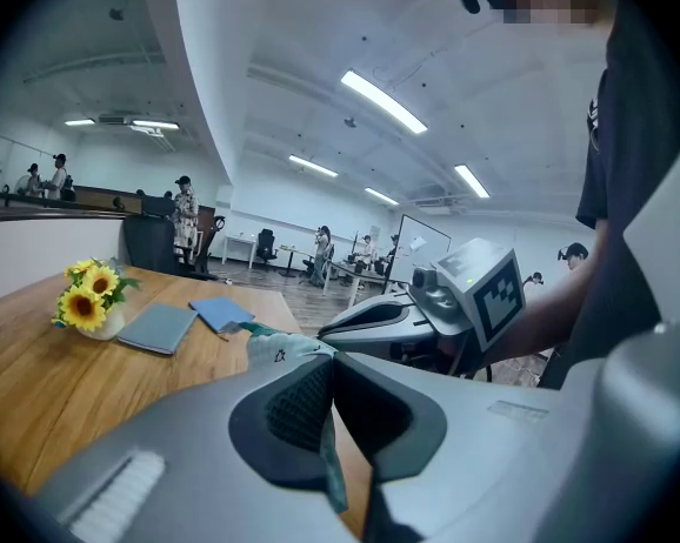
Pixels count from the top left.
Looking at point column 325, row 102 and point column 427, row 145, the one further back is point column 427, row 145.
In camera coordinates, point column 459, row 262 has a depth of 0.15 m.
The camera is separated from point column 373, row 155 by 3.69 m.
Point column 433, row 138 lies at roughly 2.64 m from the camera.
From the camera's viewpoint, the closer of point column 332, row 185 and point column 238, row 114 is point column 238, row 114.
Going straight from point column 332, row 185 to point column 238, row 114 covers 3.48 m.
